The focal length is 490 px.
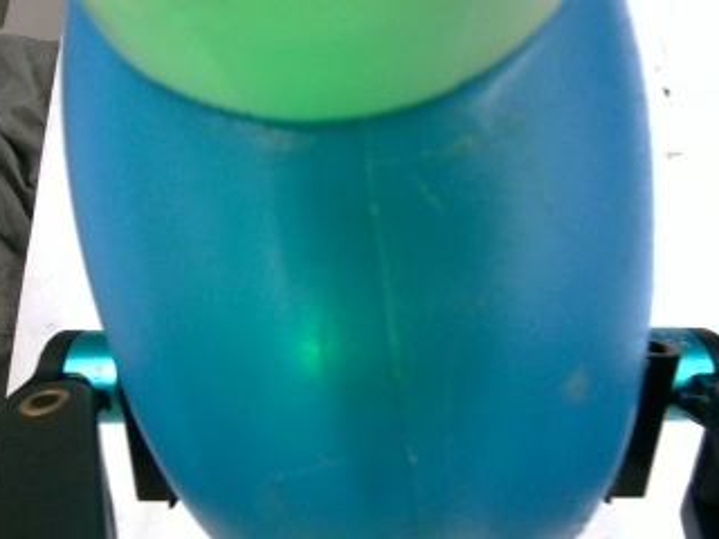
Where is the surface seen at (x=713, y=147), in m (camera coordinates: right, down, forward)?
(0.150, -0.052, 0.219)

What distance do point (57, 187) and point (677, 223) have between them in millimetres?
273

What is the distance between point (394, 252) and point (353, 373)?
14mm

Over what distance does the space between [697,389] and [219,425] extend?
0.075m

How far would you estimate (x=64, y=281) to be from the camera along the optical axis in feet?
0.674

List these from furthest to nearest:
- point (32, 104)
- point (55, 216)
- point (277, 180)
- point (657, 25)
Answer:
point (32, 104)
point (657, 25)
point (55, 216)
point (277, 180)

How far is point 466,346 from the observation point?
0.056 m

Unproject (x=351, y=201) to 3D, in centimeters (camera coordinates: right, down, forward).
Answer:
(-0.1, -0.7, 5.1)

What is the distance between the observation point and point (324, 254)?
0.051 m

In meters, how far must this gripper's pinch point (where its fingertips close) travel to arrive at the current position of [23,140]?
0.265

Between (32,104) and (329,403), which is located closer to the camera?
(329,403)

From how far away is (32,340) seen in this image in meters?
0.197

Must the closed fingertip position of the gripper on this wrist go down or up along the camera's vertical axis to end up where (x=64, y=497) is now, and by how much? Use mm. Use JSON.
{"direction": "down", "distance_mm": 18}

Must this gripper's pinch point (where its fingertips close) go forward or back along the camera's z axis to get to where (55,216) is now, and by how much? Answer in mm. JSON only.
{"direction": "forward", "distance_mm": 102}

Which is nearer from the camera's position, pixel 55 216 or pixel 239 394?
pixel 239 394

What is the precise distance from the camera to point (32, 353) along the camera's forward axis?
196mm

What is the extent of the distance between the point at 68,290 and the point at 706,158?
0.280 meters

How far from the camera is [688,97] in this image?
227mm

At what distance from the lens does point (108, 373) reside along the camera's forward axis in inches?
3.10

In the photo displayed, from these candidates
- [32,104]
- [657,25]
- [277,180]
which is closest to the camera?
[277,180]

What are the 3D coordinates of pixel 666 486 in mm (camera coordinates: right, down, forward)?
(107, 76, 179)

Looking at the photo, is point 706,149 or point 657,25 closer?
point 706,149

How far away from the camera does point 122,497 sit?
179 mm

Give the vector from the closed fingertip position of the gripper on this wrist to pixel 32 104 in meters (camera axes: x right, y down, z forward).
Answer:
(-0.186, -0.101, 0.150)

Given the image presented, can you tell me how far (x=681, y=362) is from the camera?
86 millimetres
